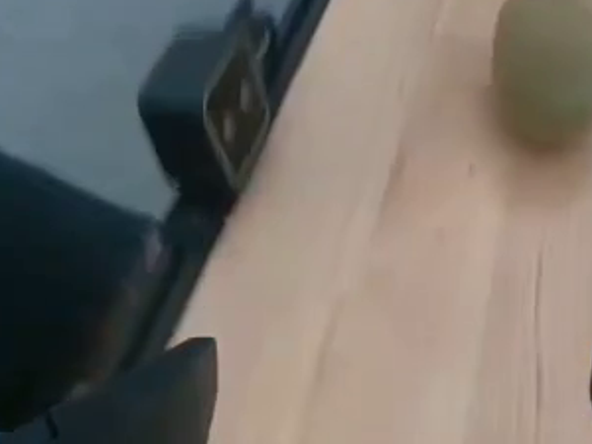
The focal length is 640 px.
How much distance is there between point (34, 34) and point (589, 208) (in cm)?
171.1

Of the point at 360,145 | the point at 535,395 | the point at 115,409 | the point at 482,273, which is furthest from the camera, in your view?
the point at 360,145

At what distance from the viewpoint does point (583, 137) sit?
0.847 feet

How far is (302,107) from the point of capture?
292mm

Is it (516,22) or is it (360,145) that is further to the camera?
(360,145)

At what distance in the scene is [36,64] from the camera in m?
1.615

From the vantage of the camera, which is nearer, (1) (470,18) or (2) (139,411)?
(2) (139,411)

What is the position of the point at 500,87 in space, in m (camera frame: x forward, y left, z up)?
(0.246, -0.080, 0.052)

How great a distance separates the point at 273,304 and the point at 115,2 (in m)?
1.685

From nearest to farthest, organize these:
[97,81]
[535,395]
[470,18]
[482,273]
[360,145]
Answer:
[535,395]
[482,273]
[360,145]
[470,18]
[97,81]

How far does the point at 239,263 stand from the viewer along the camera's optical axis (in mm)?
242

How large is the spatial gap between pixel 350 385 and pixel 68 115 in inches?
55.10

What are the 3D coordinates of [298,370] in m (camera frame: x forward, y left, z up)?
(0.212, -0.001, -0.050)

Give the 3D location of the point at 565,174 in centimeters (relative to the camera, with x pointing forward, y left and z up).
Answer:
(24.8, -10.8, 1.9)

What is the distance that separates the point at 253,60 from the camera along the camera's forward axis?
9.98 inches

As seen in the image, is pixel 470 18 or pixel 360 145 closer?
pixel 360 145

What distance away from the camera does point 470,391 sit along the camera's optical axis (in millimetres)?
199

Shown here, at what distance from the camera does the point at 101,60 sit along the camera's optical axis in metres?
1.590

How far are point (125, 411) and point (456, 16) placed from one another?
0.290 metres

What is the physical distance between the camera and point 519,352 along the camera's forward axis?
204mm

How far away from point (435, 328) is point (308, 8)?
197 mm

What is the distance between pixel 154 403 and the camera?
0.082 m

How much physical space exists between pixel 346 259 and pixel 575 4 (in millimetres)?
132
